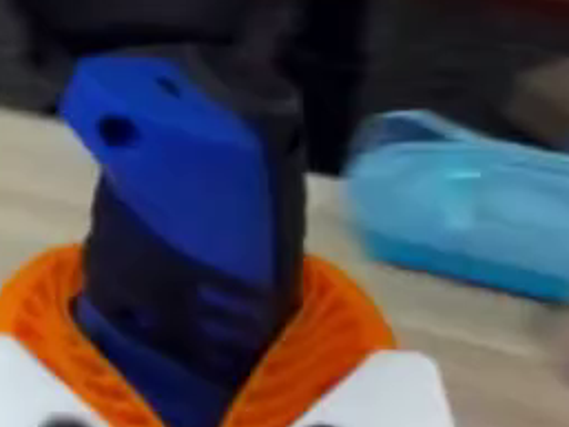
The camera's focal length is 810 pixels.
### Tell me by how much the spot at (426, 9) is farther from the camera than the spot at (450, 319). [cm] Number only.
177.8

